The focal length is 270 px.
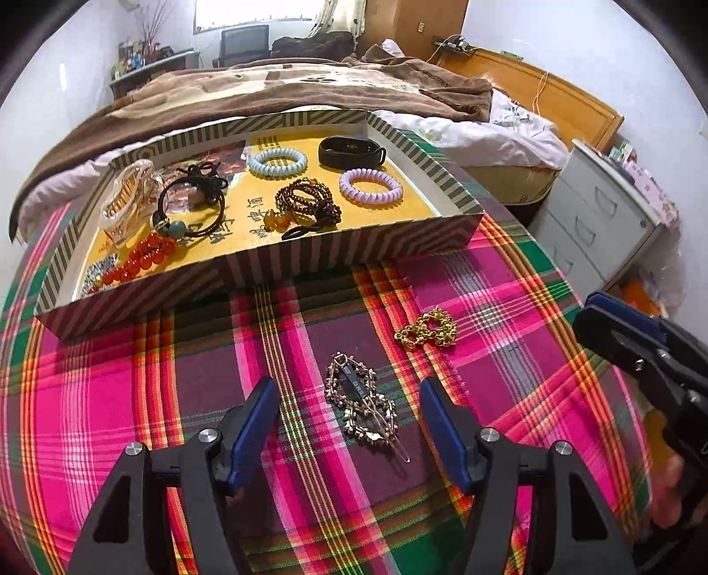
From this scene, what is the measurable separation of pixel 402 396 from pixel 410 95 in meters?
1.026

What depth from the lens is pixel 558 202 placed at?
0.700 m

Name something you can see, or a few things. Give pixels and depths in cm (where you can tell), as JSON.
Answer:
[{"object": "gold chain", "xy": [427, 330]}, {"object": "striped tray", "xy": [309, 261], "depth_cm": 14.9}, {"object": "silver hair clip", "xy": [361, 400], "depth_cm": 12.4}, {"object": "table", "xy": [132, 398], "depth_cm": 10.6}]

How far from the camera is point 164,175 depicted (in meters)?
0.215

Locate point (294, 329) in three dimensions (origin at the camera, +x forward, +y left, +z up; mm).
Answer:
(143, 30, -11)

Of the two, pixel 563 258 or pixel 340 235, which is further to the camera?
pixel 563 258

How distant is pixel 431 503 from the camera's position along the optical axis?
9.9cm

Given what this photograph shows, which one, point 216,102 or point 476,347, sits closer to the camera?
point 476,347

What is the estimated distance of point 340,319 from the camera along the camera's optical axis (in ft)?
0.490

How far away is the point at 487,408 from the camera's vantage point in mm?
128

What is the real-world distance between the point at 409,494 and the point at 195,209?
0.782ft

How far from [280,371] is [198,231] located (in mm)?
116

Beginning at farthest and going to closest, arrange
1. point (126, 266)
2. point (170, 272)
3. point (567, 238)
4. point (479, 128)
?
point (567, 238) > point (479, 128) > point (126, 266) > point (170, 272)

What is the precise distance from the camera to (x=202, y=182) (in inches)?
6.91

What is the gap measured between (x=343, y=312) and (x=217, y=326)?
0.071 m

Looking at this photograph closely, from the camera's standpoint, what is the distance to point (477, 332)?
15.5cm

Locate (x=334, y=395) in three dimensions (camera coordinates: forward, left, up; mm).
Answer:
(124, 8, -40)

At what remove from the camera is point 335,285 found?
16.2 cm
